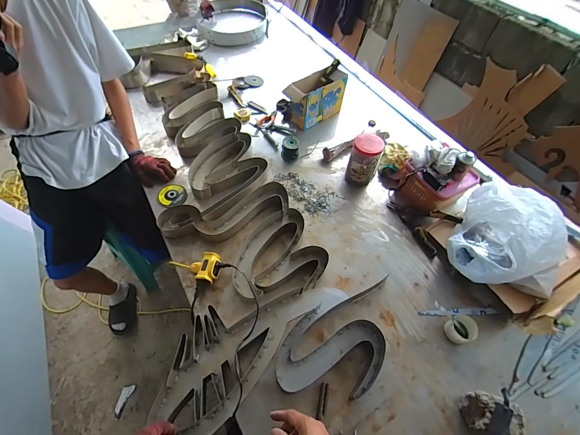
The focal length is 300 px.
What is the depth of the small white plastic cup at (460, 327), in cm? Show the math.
Edge pixels: (443, 329), (478, 329)
Real size: about 9.6 cm
Size in the image = 478 - 443 = 35 px
Distance = focal length * real size / size in the image = 300 * 9.6 / 35 = 82.3 cm
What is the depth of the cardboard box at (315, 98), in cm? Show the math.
Edge pixels: (288, 108), (347, 80)
Real size: about 28.3 cm
Size in the image = sqrt((347 - 288)^2 + (108 - 80)^2) = 65 px
Distance = focal length * real size / size in the image = 300 * 28.3 / 65 = 130.6 cm
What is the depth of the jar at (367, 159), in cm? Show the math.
Edge pixels: (372, 133), (357, 186)
Real size: about 20.1 cm
Size in the image = sqrt((372 - 357)^2 + (186 - 133)^2) = 55 px
Distance = focal length * real size / size in the image = 300 * 20.1 / 55 = 109.6 cm
